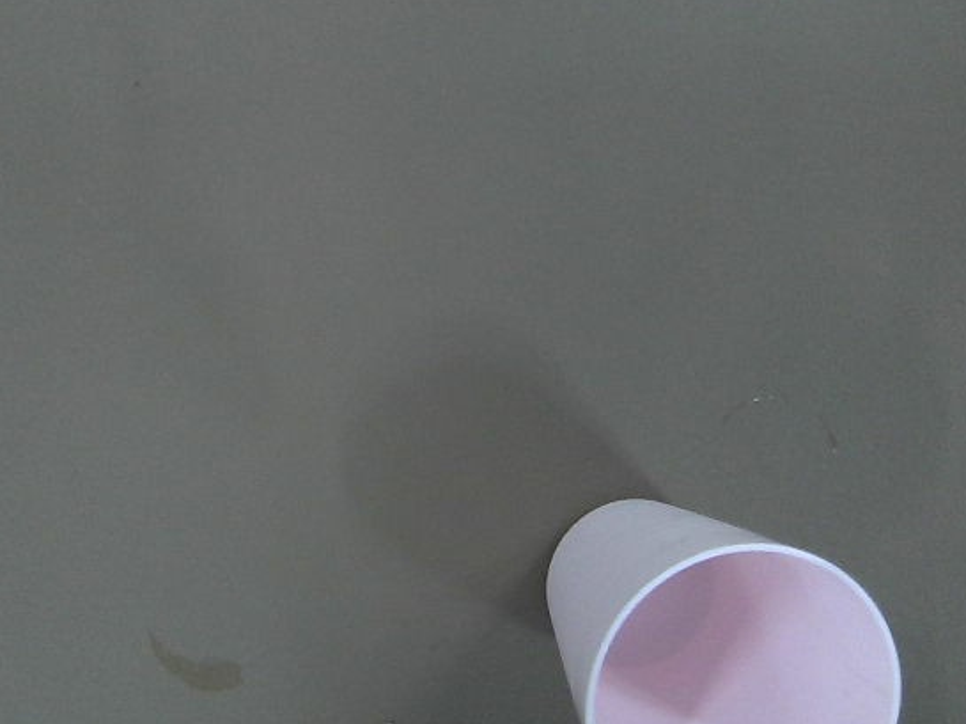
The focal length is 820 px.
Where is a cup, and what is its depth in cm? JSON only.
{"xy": [720, 646], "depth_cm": 26.5}
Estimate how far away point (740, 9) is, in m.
0.27
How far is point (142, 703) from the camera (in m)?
0.27
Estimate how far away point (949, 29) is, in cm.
27.1
